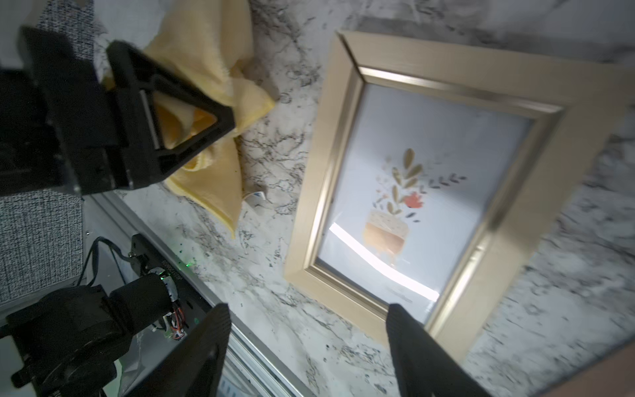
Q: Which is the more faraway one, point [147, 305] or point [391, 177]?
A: point [147, 305]
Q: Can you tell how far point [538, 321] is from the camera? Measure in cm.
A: 14.1
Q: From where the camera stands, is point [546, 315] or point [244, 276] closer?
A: point [546, 315]
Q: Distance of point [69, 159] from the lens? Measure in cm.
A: 10.1
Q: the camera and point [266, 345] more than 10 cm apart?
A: yes
